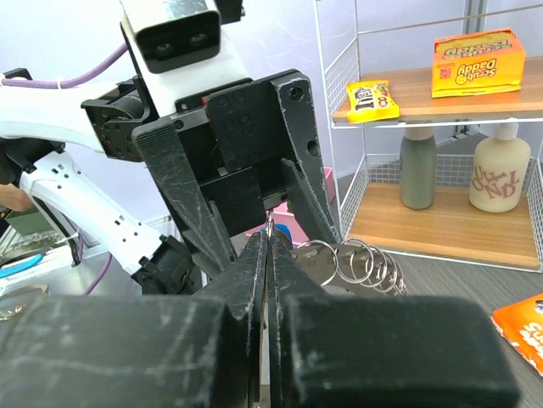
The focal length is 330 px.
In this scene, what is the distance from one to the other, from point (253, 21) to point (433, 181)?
1.466 ft

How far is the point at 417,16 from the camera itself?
0.676 m

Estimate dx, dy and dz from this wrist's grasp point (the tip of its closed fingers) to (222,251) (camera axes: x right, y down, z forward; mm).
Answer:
(-24, 7, 29)

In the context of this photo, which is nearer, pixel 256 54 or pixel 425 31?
pixel 256 54

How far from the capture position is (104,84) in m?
0.335

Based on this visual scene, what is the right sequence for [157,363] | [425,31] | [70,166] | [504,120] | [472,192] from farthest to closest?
[425,31], [472,192], [70,166], [504,120], [157,363]

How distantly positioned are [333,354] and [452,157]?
0.700 m

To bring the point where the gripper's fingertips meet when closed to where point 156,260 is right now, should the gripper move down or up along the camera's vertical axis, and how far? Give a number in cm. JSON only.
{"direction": "down", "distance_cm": 6.5}

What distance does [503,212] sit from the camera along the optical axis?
1.888 ft

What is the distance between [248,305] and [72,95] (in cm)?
33.8

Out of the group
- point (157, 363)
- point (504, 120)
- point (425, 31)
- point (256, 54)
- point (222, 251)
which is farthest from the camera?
point (425, 31)

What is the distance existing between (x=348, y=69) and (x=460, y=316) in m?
0.582

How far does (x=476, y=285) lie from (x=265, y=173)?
17.21 inches

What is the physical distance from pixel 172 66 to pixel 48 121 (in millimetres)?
230

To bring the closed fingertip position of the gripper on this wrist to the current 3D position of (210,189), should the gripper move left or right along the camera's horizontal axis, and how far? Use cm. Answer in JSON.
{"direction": "left", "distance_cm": 3.6}

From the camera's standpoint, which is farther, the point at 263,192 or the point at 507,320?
the point at 263,192

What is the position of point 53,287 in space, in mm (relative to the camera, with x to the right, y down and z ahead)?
(-473, 181, 710)

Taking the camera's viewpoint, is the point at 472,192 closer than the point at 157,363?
No

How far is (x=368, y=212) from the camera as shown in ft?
2.163

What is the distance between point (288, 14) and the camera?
0.624m

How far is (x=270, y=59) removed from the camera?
66.3 centimetres

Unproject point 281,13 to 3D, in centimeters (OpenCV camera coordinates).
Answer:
(1.6, -35.8, 62.1)

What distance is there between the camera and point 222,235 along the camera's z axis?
18.1cm

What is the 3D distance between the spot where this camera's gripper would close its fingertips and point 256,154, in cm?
7.5

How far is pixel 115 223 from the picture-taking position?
0.464 metres

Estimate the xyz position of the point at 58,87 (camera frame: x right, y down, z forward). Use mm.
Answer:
(-228, -123, 351)

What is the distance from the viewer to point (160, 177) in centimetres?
17.6
